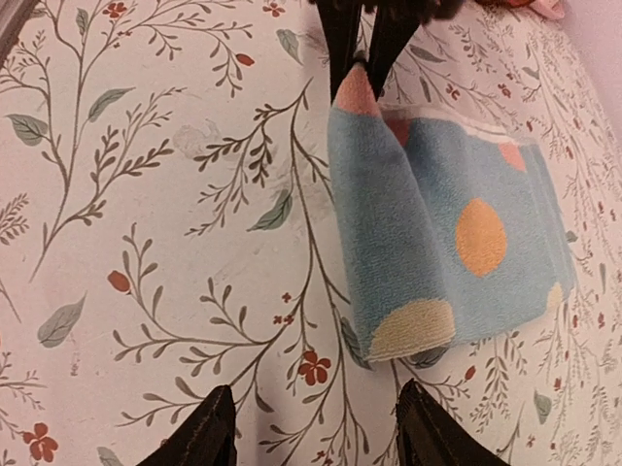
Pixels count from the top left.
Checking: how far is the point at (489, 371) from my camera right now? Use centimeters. 16.6
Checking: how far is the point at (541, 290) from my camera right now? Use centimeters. 17.4
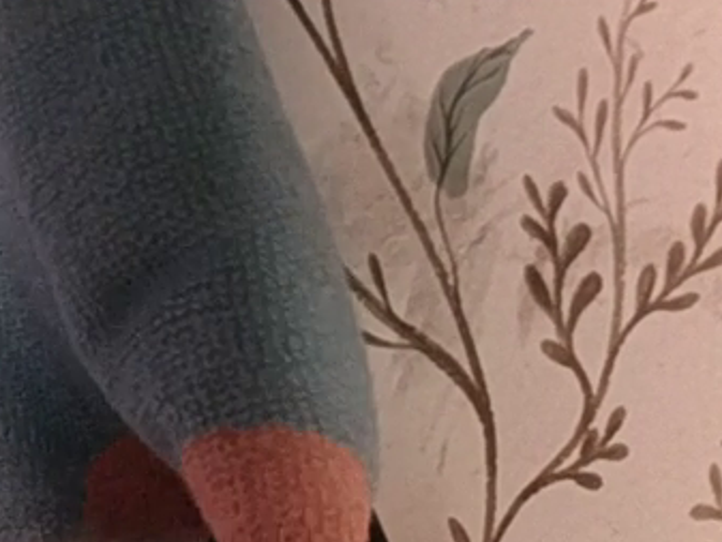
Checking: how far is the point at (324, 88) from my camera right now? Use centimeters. 11.0
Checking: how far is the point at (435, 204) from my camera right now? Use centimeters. 10.8
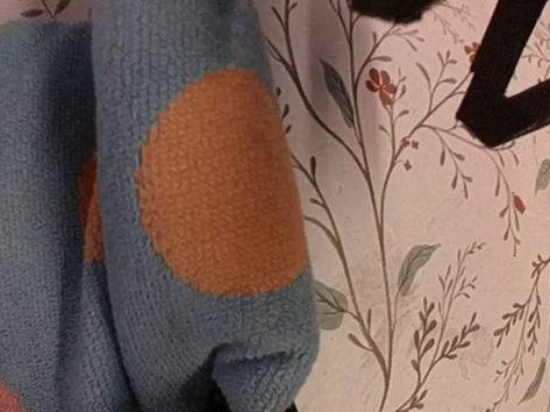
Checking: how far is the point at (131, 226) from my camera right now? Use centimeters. 7.1
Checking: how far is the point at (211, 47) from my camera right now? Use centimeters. 7.1
